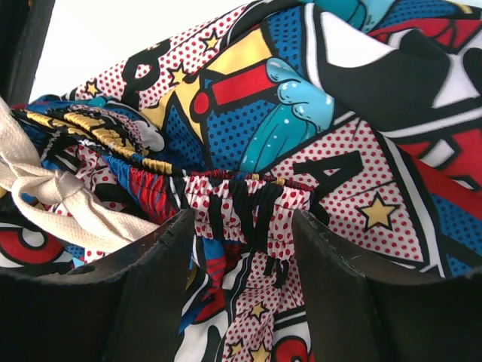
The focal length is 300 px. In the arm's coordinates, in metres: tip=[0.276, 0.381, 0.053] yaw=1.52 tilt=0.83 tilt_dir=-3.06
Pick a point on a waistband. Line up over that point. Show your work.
Waistband: pixel (233, 185)
Going straight down, the gripper lands at: (242, 216)
Offset right in the picture ≈ -0.002 m
Offset up in the picture ≈ 0.017 m
Picture right, in the arm's axes = (cos(yaw), sin(yaw)) = (cos(1.52), sin(1.52)) = (0.051, 0.999)
Picture up, in the arm's axes = (-sin(yaw), cos(yaw)) = (-0.999, 0.051)
Move = offset right * picture right + offset up * picture up = -0.002 * (0.051, 0.999) + 0.017 * (-0.999, 0.051) = (-0.017, -0.001) m
Target = tip + move = (0.276, 0.381) + (-0.017, -0.001) = (0.259, 0.380) m
Length of the move = sqrt((-0.017)^2 + (-0.001)^2) = 0.017 m
Lined up before the move (within 0.02 m)? 0.017 < 0.02, so yes
